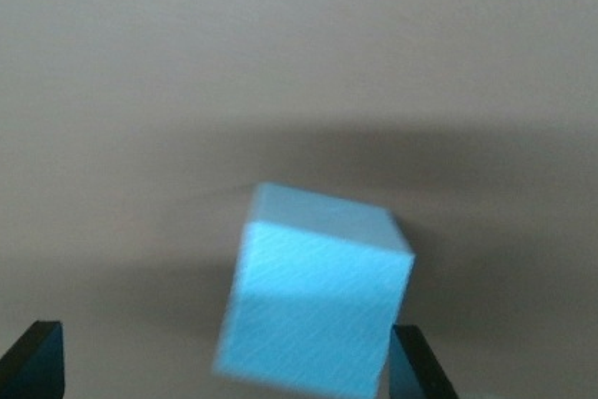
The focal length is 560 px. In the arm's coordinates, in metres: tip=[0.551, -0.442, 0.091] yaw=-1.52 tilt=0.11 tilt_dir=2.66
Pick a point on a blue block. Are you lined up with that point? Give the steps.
Blue block: pixel (315, 293)
Spot straight below the gripper: (236, 298)
Error right in the image ≈ 0.026 m
Error up in the image ≈ 0.002 m
Image right, in the arm's axes = (cos(yaw), sin(yaw)) = (cos(-1.52), sin(-1.52)) = (0.051, -0.999)
Image up, in the arm's axes = (-sin(yaw), cos(yaw)) = (0.999, 0.051)
Move = error right × image right + error up × image up = 0.026 × (0.051, -0.999) + 0.002 × (0.999, 0.051) = (0.003, -0.026) m
Goal = tip + move = (0.551, -0.442) + (0.003, -0.026) = (0.554, -0.468) m
Length of the move = √(0.003² + (-0.026)²) = 0.026 m
Lined up (within 0.02 m)? 0.026 ≥ 0.02, so no
